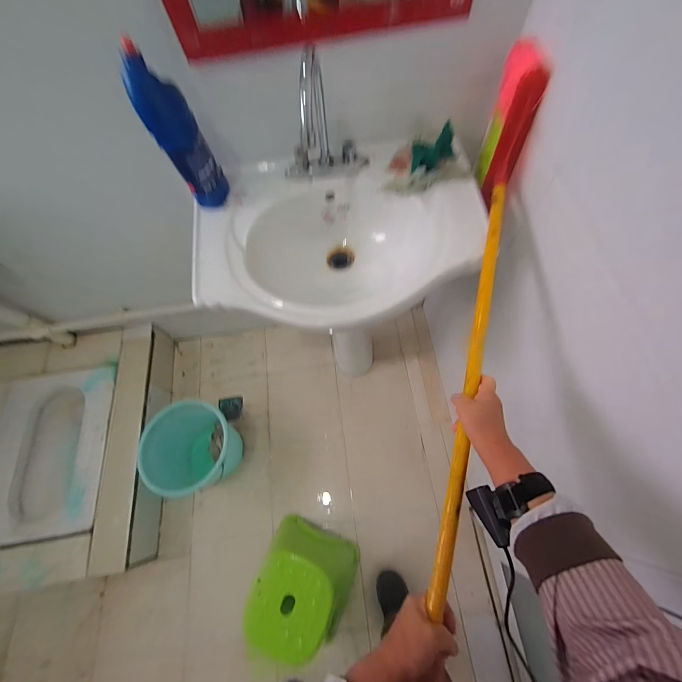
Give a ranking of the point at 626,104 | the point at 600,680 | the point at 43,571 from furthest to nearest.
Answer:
the point at 43,571
the point at 626,104
the point at 600,680

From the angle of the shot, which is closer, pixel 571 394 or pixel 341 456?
pixel 571 394

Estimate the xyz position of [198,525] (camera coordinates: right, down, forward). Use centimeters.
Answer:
(-53.0, 68.8, 114.9)

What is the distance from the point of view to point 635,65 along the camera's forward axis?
0.37 m

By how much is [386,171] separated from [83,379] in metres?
1.41

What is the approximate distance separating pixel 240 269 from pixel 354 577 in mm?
1057

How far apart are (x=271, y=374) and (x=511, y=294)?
1.01 meters

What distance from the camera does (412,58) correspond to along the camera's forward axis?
0.66 meters

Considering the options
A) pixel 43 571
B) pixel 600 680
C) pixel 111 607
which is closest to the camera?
pixel 600 680

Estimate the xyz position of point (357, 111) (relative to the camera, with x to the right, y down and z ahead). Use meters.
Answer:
(0.038, -0.540, 0.724)

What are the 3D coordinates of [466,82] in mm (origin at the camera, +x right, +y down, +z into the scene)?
(269, -555, 662)

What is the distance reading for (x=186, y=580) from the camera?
108.6cm

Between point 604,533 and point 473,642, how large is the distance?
31.40 inches

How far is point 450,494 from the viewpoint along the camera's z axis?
42.8 cm

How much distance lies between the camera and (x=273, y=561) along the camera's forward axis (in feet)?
2.79

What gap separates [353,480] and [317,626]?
44.8cm

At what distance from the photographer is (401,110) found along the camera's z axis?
72.1 centimetres

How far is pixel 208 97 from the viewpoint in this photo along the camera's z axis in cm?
59.3

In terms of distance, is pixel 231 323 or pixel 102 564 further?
pixel 231 323

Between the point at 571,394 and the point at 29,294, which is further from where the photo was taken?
the point at 29,294

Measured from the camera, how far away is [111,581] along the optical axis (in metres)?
1.10

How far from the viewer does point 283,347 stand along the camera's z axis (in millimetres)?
1398

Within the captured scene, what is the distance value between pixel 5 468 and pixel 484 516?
5.170 ft
